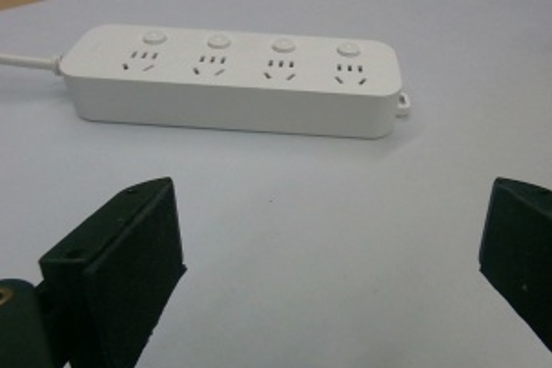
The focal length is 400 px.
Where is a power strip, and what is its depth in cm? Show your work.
Location: (150, 75)
Opposite edges: (60, 69), (402, 91)
Size in pixels = sqrt((402 - 60)**2 + (91 - 69)**2) = 343 px
Actual size ~ 20.0 cm
Distance from the camera = focal length * actual size / size in pixels = 400 * 20.0 / 343 = 23.3 cm
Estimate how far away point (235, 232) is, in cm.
19.7
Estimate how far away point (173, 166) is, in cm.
22.6
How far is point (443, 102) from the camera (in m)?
0.280
